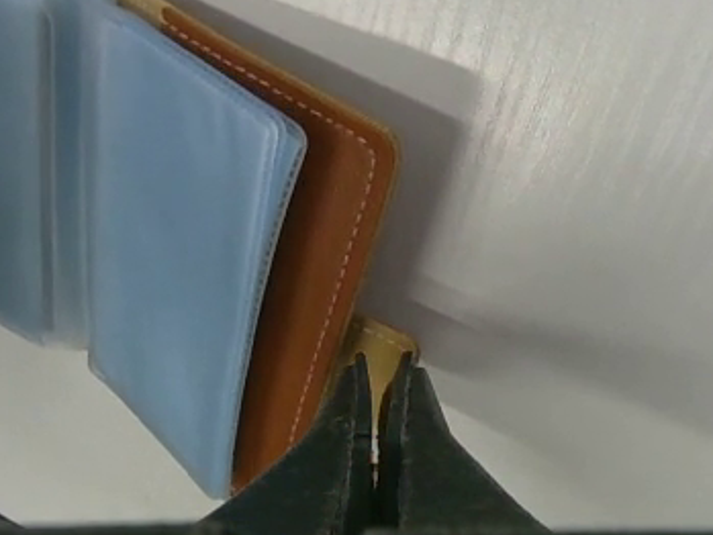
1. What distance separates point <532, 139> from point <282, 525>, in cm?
9.2
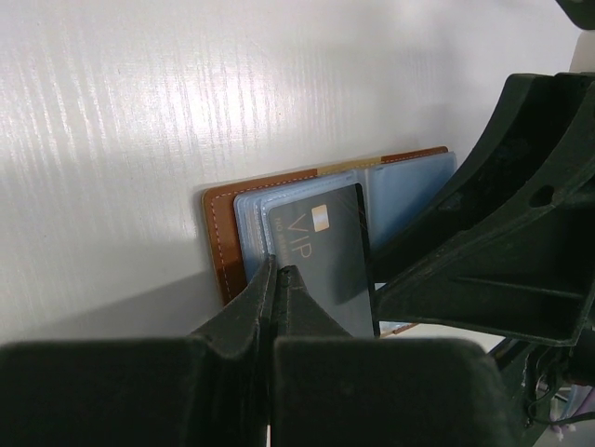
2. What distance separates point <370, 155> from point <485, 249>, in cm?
7.8
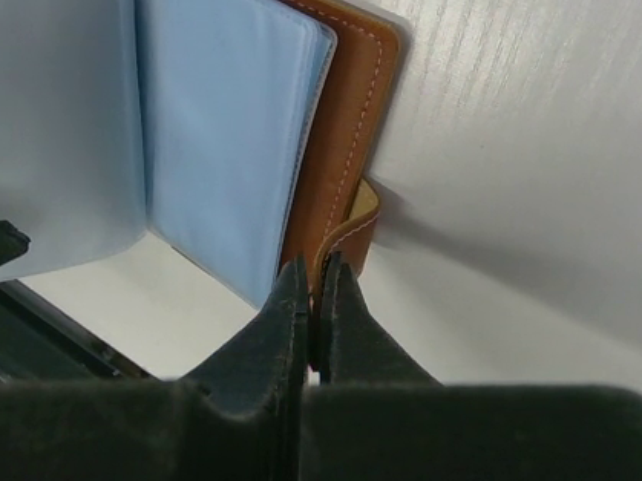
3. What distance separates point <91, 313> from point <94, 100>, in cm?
14.0
